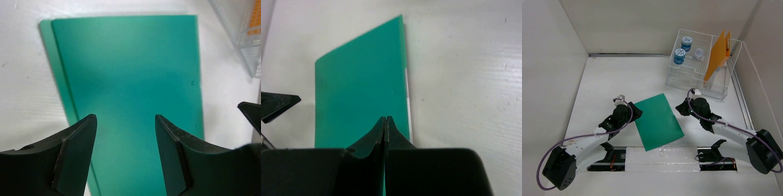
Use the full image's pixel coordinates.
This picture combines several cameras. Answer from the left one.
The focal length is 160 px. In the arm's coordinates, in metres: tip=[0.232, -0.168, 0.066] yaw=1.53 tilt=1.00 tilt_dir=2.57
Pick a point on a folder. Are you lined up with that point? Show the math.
Folder: at (130, 69)
Going straight down, the gripper lands at: (97, 111)
Error right in the image ≈ 0.050 m
Error up in the image ≈ 0.052 m
Image right, in the arm's axes = (cos(yaw), sin(yaw)) = (cos(1.53), sin(1.53)) = (0.041, 0.999)
Image up, in the arm's axes = (-sin(yaw), cos(yaw)) = (-0.999, 0.041)
Move = error right · image right + error up · image up = 0.050 · (0.041, 0.999) + 0.052 · (-0.999, 0.041) = (-0.050, 0.052) m
Target = tip + move = (0.232, -0.168) + (-0.050, 0.052) = (0.182, -0.116) m
Distance to move = √((-0.050)² + 0.052²) = 0.072 m
Lined up (within 0.02 m)? 0.072 ≥ 0.02, so no
